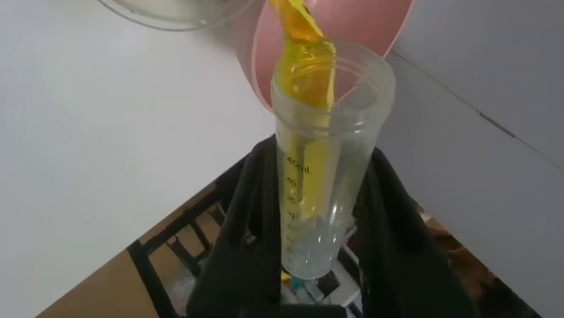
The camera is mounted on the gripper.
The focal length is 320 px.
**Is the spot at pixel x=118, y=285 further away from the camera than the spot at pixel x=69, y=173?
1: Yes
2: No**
1

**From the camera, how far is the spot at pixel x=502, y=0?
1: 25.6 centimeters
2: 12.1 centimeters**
1

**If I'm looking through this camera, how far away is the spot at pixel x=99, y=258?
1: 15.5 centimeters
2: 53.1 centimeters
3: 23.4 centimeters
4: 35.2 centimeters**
4

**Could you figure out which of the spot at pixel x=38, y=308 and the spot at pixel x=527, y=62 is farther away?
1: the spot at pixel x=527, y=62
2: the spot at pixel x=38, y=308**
2

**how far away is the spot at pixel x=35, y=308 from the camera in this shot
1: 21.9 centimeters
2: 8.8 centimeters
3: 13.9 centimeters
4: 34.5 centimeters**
4

